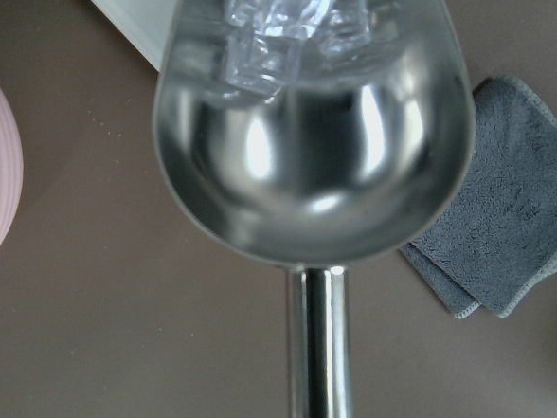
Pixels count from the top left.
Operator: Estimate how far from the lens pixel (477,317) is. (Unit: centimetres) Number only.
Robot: 31.4
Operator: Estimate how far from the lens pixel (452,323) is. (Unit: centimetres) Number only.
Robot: 31.5
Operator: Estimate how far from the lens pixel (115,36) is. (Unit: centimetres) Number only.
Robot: 28.1
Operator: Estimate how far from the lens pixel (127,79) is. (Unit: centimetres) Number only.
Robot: 28.6
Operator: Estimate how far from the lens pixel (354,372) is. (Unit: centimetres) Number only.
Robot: 32.1
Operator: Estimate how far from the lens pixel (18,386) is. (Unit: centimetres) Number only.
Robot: 32.3
